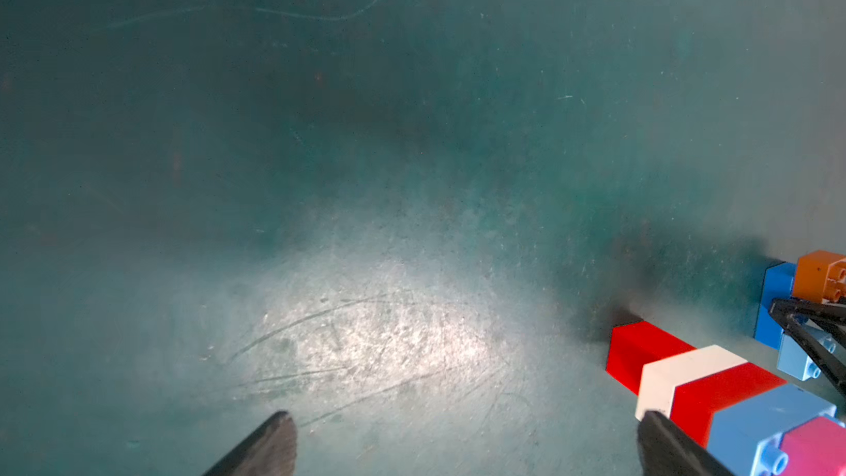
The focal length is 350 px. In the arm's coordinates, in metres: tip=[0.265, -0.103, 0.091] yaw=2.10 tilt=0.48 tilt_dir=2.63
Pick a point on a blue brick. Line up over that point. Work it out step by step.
Blue brick: pixel (752, 426)
Spot straight below the gripper: (398, 318)
Error right in the image ≈ 0.135 m
Error up in the image ≈ -0.038 m
Image right, in the arm's axes = (cos(yaw), sin(yaw)) = (cos(2.10), sin(2.10)) = (-0.505, 0.863)
Image up, in the arm's axes = (-sin(yaw), cos(yaw)) = (-0.863, -0.505)
Move = error right × image right + error up × image up = 0.135 × (-0.505, 0.863) + (-0.038) × (-0.863, -0.505) = (-0.035, 0.136) m
Target = tip + move = (0.265, -0.103) + (-0.035, 0.136) = (0.230, 0.033) m
Length of the move = √((-0.035)² + 0.136²) = 0.140 m
Lined up to begin with (within 0.02 m)? 0.140 ≥ 0.02, so no
